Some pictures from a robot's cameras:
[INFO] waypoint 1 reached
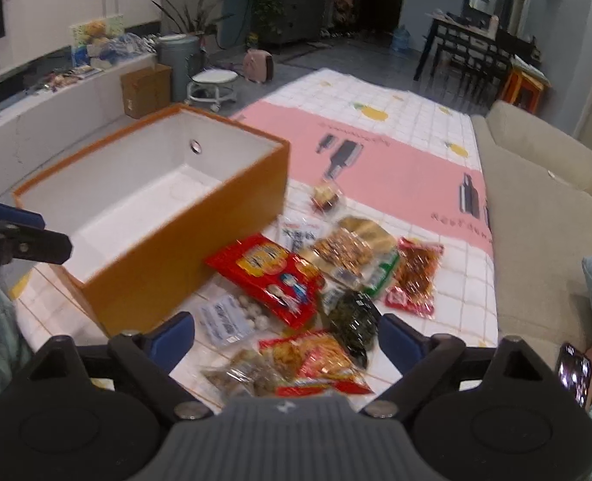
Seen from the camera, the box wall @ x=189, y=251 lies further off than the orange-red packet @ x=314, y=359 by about 5.1 cm.
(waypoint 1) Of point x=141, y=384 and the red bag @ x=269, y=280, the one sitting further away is the red bag @ x=269, y=280.
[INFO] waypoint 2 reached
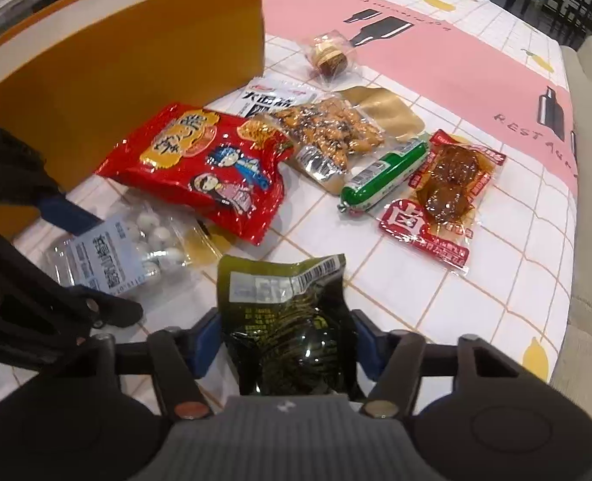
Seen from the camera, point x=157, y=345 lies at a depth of 8.0 cm.
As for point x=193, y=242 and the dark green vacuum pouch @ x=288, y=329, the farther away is point x=193, y=242.
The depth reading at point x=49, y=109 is 15.4 cm.
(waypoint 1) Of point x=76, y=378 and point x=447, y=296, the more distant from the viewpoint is point x=447, y=296.
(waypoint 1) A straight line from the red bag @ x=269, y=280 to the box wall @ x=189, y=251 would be 8.5 cm long.
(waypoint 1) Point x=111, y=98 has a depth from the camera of 142.1 cm.
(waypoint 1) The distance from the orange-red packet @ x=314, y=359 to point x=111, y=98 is 176.9 cm.
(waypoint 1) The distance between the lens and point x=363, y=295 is 34.3 cm.
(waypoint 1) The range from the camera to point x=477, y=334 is 33.9 cm.
